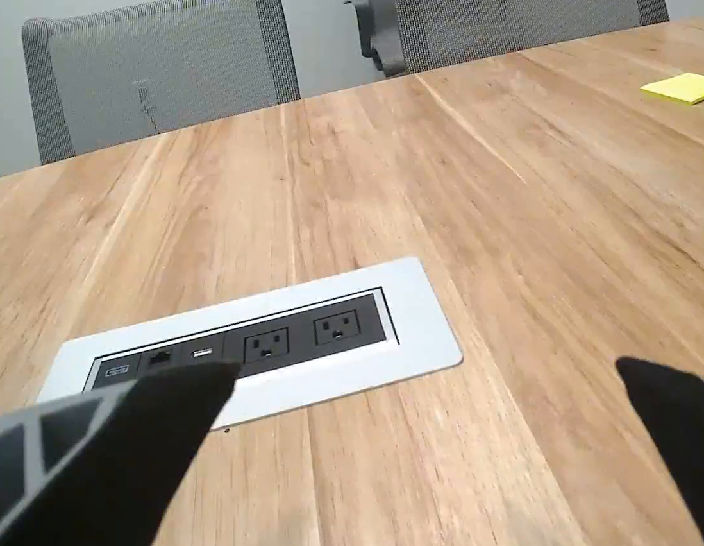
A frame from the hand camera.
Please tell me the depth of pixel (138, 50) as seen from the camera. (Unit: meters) 0.979 m, roughly.
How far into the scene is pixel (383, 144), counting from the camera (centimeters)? Roughly 64.8 cm from the viewpoint.
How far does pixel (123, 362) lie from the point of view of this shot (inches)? It's 15.7 in away.
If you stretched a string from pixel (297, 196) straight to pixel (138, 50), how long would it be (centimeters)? roughly 57.7 cm
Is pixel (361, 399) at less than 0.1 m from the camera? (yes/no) no
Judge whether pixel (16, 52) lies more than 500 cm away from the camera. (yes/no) no
